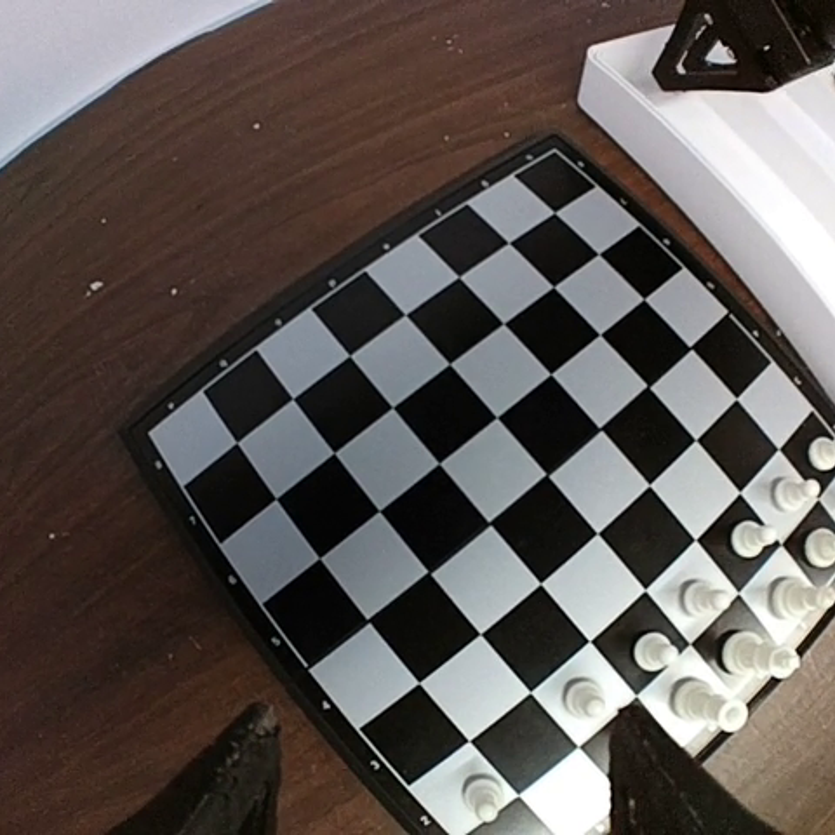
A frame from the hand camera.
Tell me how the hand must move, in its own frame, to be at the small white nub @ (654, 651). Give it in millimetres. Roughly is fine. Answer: Right by 82 mm / down by 76 mm / forward by 92 mm
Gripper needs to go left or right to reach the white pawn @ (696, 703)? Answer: Right
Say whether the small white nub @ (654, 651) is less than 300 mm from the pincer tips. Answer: Yes
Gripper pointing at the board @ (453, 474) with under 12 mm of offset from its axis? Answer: No
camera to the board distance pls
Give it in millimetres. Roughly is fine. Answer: Around 242 mm
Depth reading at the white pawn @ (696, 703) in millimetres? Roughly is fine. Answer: Around 203 mm
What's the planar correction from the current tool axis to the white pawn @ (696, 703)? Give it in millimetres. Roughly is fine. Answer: Right by 101 mm / down by 96 mm
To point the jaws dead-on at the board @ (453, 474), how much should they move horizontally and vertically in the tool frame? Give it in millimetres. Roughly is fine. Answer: Right by 3 mm / down by 28 mm
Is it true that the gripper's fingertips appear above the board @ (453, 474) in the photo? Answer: No
